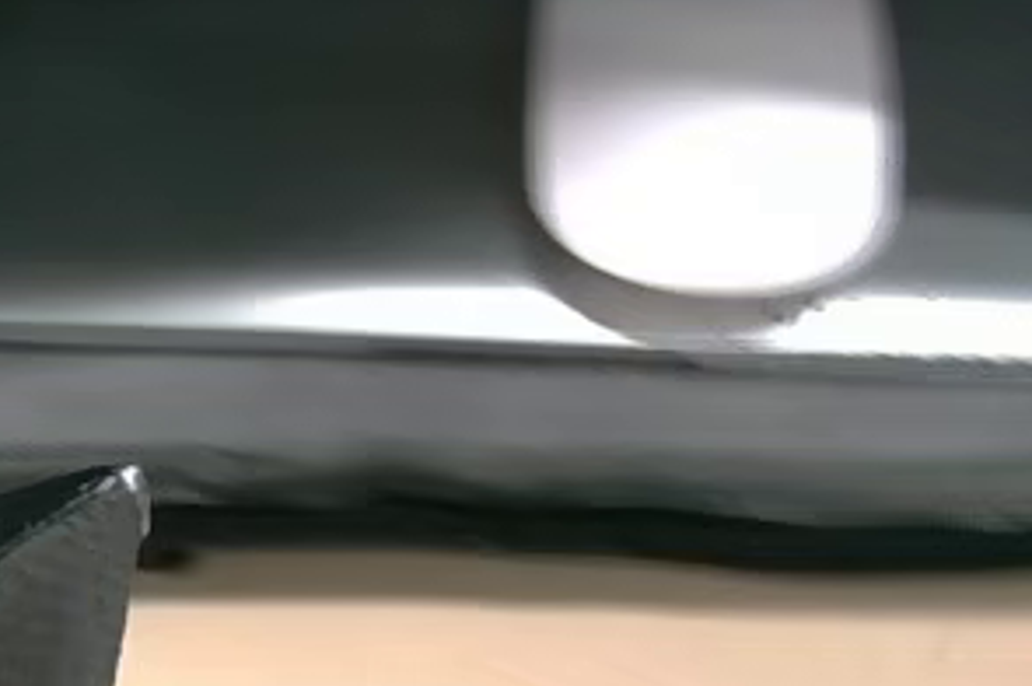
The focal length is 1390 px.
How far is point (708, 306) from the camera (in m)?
0.188
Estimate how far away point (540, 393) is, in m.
0.185
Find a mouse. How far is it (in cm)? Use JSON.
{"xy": [715, 68], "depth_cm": 20.8}
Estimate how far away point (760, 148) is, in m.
0.199
